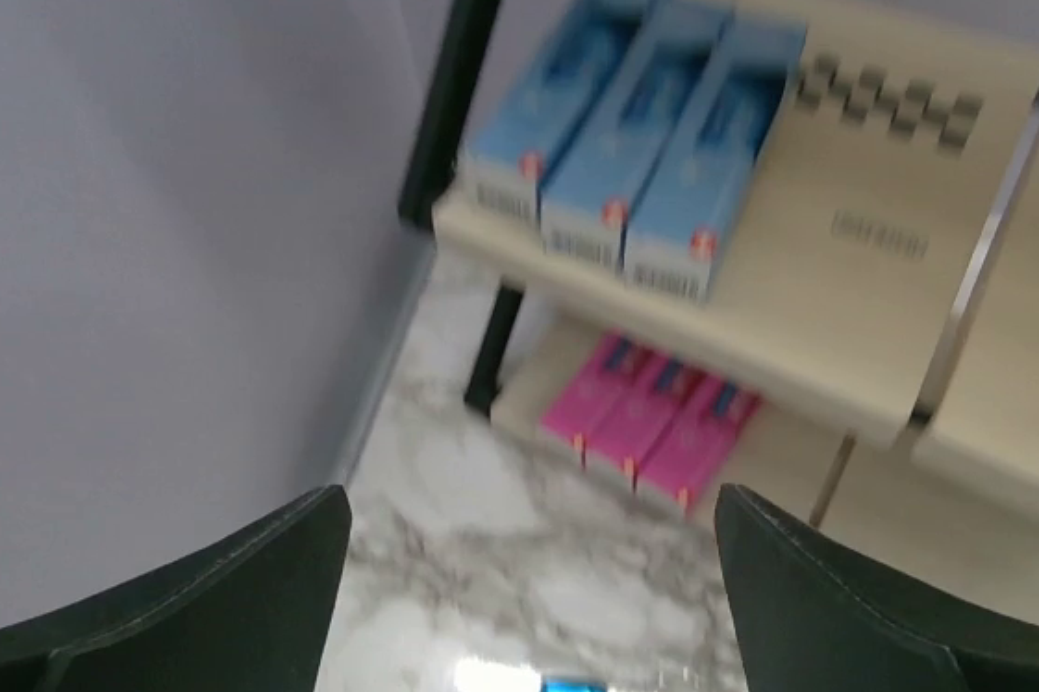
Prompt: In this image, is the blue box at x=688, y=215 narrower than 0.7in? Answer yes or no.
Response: No.

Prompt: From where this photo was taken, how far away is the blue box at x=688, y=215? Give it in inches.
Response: 11.6in.

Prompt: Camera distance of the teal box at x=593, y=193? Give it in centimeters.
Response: 30.4cm.

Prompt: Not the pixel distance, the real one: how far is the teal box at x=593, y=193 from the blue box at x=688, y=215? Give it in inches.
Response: 1.6in.

